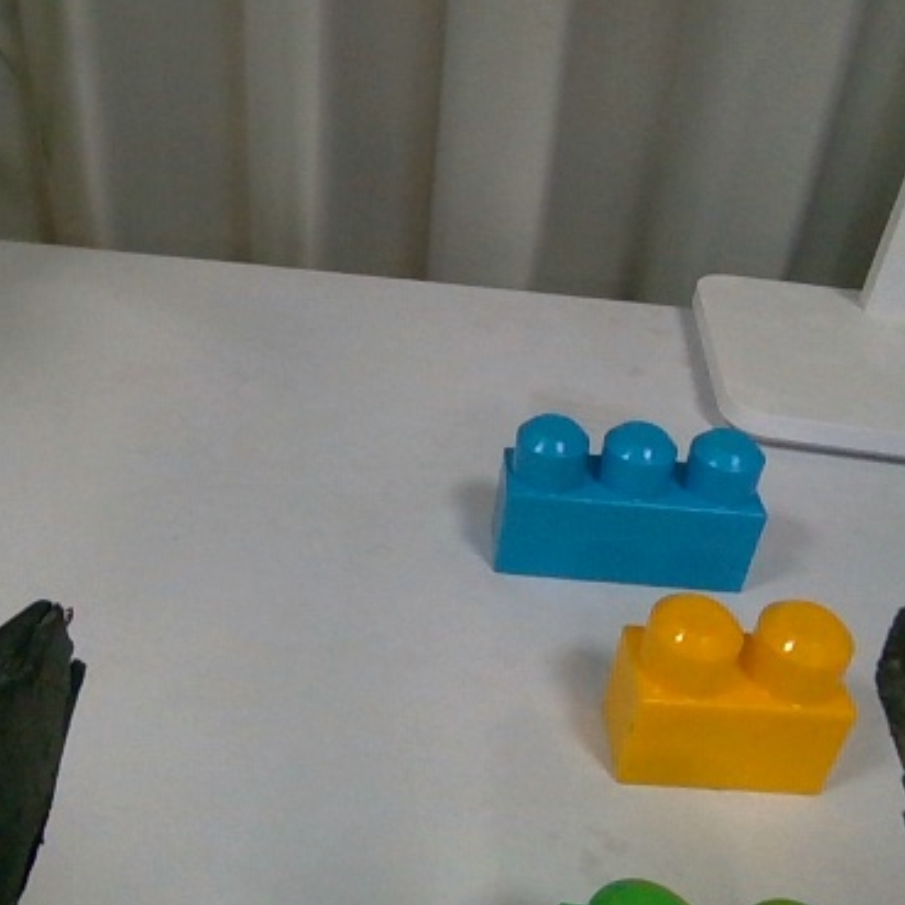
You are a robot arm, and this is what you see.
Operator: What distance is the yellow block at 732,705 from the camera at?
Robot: Roughly 28.4 centimetres from the viewpoint.
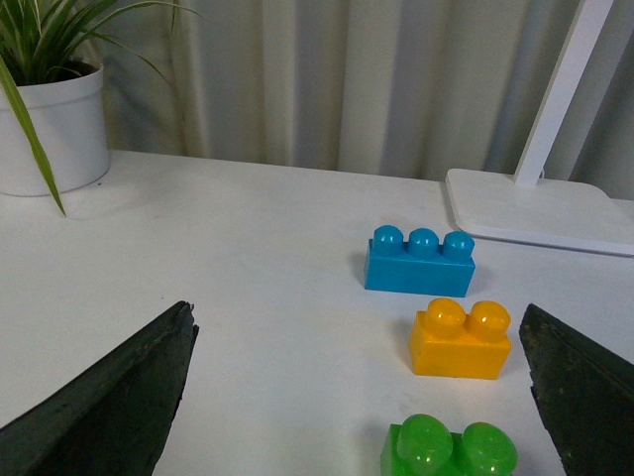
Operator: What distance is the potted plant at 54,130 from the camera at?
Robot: Roughly 45.7 centimetres from the viewpoint.
